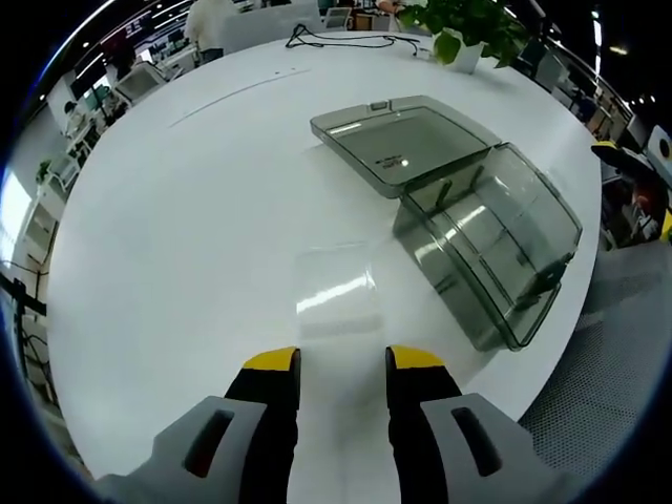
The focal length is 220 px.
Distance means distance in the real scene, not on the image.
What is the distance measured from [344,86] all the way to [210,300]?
0.346 m

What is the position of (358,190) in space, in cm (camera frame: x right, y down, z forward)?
(1.4, -5.0, 18.0)

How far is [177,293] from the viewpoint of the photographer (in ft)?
0.453

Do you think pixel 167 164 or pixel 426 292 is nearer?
pixel 426 292

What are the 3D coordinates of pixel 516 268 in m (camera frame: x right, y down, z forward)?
(0.150, 0.015, 0.147)

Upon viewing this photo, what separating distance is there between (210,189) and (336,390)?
20.3 centimetres

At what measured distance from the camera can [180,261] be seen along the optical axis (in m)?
0.150

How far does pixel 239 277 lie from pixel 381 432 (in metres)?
0.141

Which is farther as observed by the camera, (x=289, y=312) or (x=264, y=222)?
(x=264, y=222)

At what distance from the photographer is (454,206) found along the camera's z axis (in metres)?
0.173

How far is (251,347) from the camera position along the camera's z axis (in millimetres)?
125

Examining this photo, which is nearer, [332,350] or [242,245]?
[332,350]

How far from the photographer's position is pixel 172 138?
0.242 metres

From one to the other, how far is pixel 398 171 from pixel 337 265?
8.0 cm

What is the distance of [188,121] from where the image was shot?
10.32 inches

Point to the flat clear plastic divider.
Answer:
[336,289]

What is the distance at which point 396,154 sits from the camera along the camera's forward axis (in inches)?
6.35

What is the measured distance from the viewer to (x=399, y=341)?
12.7 centimetres
